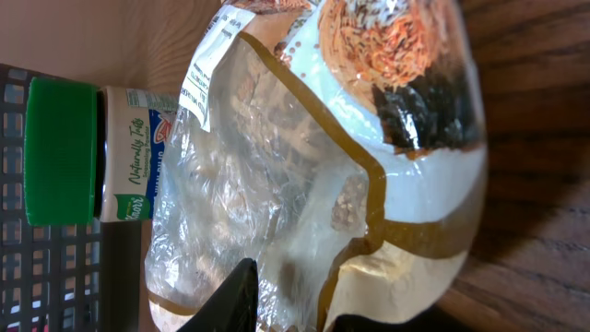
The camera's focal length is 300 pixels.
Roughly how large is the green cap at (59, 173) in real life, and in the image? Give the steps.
True size ≈ 6.9 cm
Edge pixels: (59, 224), (61, 81)
Apparent size = sqrt((61 - 59)^2 + (224 - 81)^2) = 143 px
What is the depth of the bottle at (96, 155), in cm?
15.1
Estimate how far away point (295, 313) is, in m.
0.100
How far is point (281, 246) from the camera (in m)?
0.107
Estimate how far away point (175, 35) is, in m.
0.262
